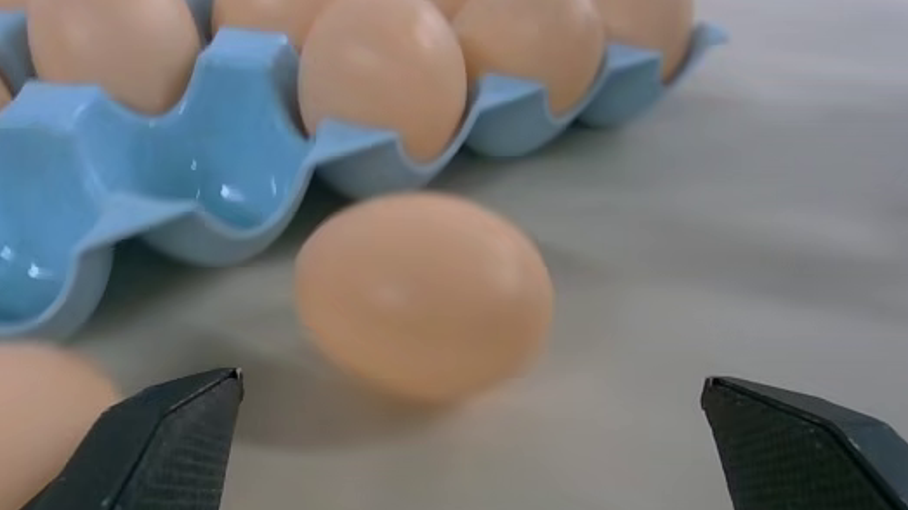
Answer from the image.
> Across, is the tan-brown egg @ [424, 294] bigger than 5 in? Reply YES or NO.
NO
